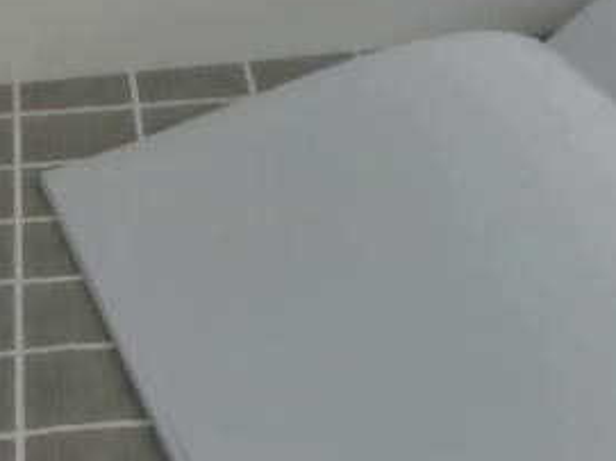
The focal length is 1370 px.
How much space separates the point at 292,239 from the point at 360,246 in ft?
0.078

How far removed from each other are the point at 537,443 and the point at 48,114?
0.271 metres

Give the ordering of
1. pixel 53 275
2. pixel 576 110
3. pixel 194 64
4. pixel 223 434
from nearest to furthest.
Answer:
pixel 223 434 < pixel 53 275 < pixel 576 110 < pixel 194 64

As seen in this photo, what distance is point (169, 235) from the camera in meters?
0.472

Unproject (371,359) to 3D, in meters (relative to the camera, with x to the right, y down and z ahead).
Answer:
(0.019, 0.038, 0.406)

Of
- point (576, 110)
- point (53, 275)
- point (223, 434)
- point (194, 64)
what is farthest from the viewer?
point (194, 64)

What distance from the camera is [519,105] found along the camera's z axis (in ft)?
1.700

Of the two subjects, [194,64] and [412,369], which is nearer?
[412,369]

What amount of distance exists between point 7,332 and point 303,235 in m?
0.104

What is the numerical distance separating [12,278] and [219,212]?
0.075 m

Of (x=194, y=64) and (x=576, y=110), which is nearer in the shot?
(x=576, y=110)

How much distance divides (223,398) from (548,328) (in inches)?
3.87

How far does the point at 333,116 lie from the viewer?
1.698 ft

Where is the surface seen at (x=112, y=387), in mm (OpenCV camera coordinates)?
(-59, 48, 412)

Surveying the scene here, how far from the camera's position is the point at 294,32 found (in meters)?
0.594

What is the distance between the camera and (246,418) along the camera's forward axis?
15.40 inches

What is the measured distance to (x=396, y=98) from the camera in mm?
525

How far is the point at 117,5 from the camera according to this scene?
1.861 feet

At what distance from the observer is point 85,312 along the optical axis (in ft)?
1.458

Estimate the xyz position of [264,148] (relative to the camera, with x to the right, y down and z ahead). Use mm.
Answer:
(-16, -30, 508)

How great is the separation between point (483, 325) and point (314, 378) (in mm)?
53

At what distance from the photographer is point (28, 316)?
44.2 centimetres

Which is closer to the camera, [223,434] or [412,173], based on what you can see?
[223,434]
